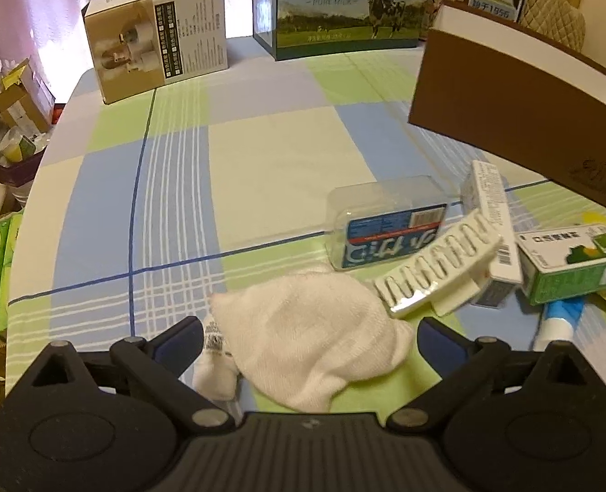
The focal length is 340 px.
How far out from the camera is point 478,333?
21.5cm

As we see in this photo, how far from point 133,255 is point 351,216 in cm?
17.0

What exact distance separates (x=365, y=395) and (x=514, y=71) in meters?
0.320

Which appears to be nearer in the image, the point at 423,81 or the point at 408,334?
the point at 408,334

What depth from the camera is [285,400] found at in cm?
17.4

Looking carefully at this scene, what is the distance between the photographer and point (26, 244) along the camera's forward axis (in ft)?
0.801

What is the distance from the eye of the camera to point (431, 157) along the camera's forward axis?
33.0 centimetres

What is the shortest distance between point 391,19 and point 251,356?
0.547 metres

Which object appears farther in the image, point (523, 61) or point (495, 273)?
point (523, 61)

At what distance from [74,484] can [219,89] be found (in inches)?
17.30

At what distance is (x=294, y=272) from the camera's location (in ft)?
0.804

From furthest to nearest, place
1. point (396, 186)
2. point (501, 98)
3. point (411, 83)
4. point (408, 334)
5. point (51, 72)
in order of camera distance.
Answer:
point (51, 72)
point (411, 83)
point (501, 98)
point (396, 186)
point (408, 334)

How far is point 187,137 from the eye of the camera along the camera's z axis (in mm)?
336

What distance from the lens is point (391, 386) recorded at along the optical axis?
19.4cm

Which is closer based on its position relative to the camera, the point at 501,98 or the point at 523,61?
the point at 523,61

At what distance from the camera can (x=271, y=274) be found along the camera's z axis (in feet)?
0.797

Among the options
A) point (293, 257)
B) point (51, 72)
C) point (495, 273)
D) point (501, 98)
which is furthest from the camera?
point (51, 72)

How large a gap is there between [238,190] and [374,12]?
390 millimetres

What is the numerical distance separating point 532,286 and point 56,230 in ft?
1.308

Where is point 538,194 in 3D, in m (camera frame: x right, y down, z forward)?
(0.258, -0.055, 0.307)

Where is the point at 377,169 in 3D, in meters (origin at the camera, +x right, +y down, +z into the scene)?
(0.071, -0.072, 0.314)

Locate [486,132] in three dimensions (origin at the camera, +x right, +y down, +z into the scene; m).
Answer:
(0.204, -0.125, 0.326)

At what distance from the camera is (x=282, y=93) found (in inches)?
15.40
